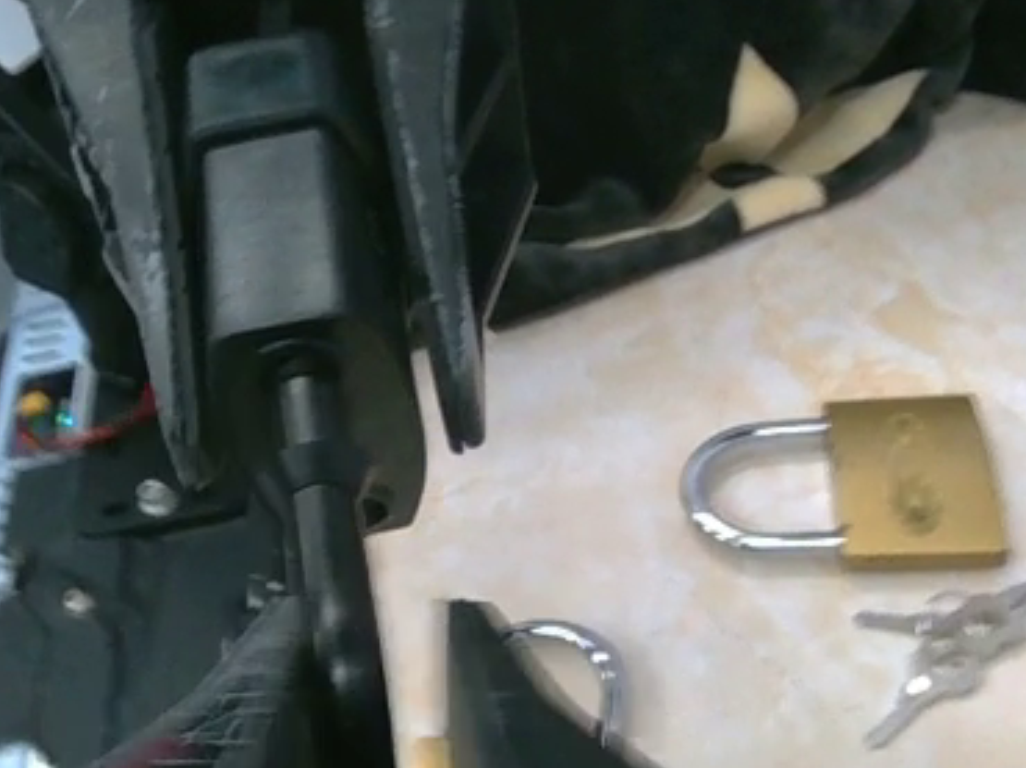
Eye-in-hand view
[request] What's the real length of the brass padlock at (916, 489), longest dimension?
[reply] close to 10.1 cm
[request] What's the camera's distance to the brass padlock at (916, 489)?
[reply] Somewhere near 39.2 cm.
